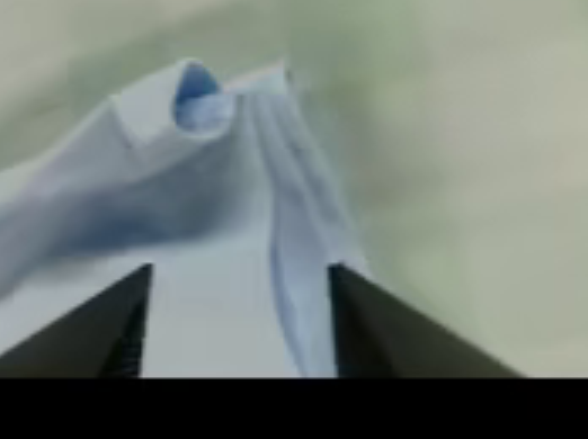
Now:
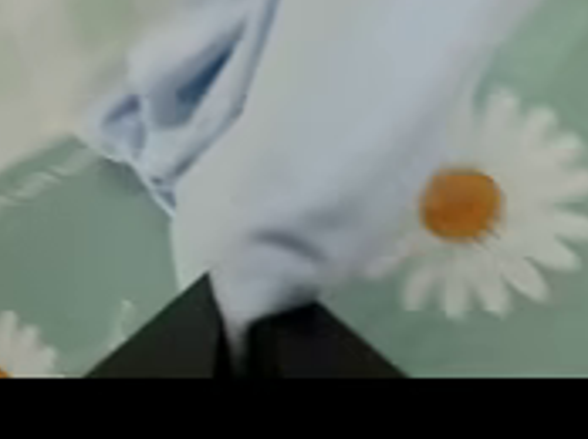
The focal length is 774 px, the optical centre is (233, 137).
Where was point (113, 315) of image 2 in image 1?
out of view
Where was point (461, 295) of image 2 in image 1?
out of view
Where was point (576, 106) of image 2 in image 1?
out of view
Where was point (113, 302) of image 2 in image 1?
out of view
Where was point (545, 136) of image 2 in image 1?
out of view
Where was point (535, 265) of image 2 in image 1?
out of view
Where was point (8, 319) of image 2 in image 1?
out of view
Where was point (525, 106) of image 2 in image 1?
out of view
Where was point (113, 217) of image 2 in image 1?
out of view
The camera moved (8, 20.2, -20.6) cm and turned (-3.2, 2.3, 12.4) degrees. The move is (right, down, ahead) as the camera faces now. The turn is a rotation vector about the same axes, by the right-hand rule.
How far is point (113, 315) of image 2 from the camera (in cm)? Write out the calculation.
Same point in image 1: out of view, so can't triangulate
Depth by eye ~ 46.2 cm
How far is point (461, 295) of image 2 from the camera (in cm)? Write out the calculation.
Same point in image 1: out of view, so can't triangulate
Depth by eye ~ 38.5 cm
